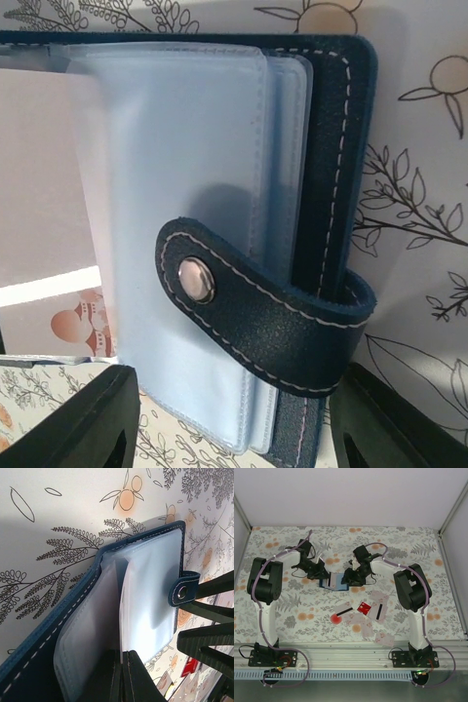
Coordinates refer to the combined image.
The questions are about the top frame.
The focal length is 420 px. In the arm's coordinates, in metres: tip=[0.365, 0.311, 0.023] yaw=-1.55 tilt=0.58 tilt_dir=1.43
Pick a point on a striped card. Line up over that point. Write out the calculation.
Striped card: pixel (10, 195)
Where the gripper would land: (242, 382)
Gap right in the picture ~ -0.058 m
Gap up in the picture ~ 0.040 m
Picture right, in the arm's axes = (cos(yaw), sin(yaw)) = (cos(-1.55), sin(-1.55)) = (0.021, -1.000)
Picture up, in the arm's axes = (-sin(yaw), cos(yaw)) = (1.000, 0.021)
Move = gap right * picture right + gap up * picture up = -0.058 * (0.021, -1.000) + 0.040 * (1.000, 0.021) = (0.039, 0.059) m
Target = tip + move = (0.365, 0.311) + (0.039, 0.059) = (0.404, 0.370) m
Distance to move = sqrt(0.039**2 + 0.059**2) = 0.071 m
Already lined up (within 0.02 m)? 0.071 >= 0.02, so no
